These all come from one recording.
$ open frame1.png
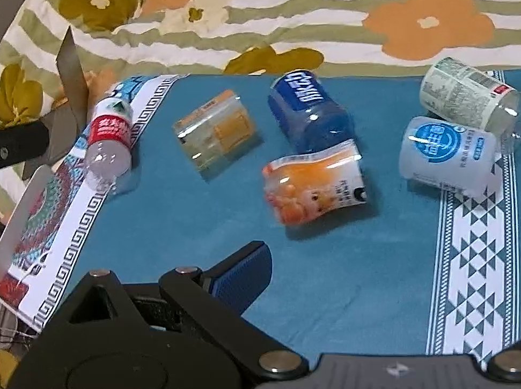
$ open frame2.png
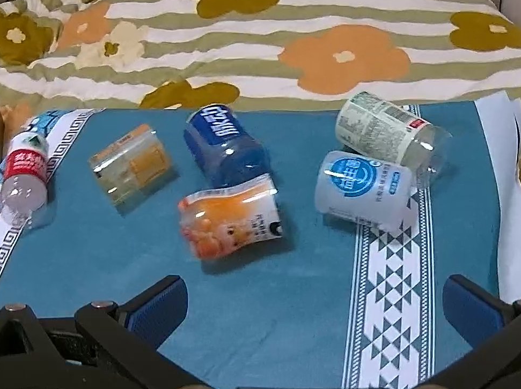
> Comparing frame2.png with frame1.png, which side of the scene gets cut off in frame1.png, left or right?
Right.
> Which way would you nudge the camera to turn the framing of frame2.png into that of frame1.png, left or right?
Left.
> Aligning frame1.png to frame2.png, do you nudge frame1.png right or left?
Left.
